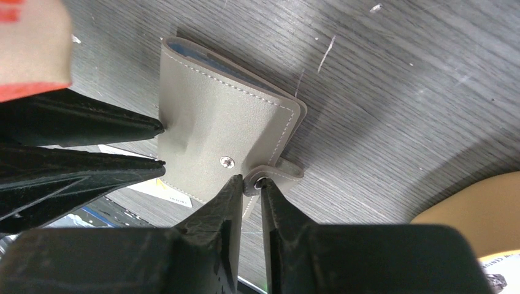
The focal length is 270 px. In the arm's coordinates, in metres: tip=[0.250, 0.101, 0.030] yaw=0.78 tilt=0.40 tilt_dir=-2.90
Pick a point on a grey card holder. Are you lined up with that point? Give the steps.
Grey card holder: at (230, 116)
Going straight down, the gripper lands at: (251, 182)
Gap right in the image ≈ -0.012 m
Gap up in the image ≈ 0.039 m
Image right, in the arm's axes = (cos(yaw), sin(yaw)) = (cos(0.78), sin(0.78)) = (0.711, 0.703)
Image up, in the arm's axes = (-sin(yaw), cos(yaw)) = (-0.703, 0.711)
Move = gap right * image right + gap up * image up = -0.012 * (0.711, 0.703) + 0.039 * (-0.703, 0.711) = (-0.036, 0.019) m
Target = tip + move = (0.250, 0.101) + (-0.036, 0.019) = (0.214, 0.120) m
Distance to move = sqrt((-0.036)^2 + 0.019^2) = 0.041 m
Lined up (within 0.02 m)? 0.041 >= 0.02, so no
